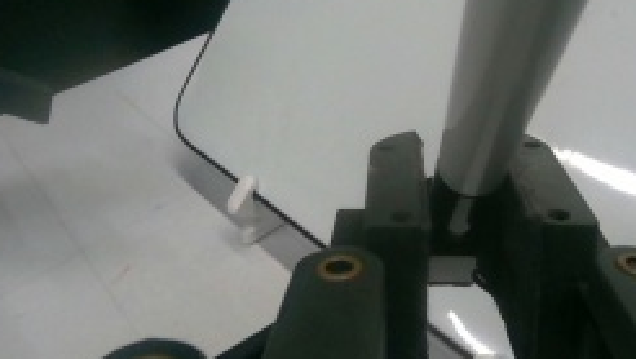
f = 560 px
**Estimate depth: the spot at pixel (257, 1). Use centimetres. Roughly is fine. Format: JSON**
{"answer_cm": 37}

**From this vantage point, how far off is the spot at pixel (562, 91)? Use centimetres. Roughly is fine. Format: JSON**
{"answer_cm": 20}

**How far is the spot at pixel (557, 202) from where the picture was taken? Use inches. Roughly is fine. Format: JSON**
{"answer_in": 3}

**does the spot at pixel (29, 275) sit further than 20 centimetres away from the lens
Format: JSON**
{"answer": true}

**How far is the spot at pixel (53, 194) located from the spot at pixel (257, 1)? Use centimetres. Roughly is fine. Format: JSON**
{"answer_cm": 20}

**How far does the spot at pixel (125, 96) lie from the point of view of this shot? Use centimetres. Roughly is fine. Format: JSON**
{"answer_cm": 52}

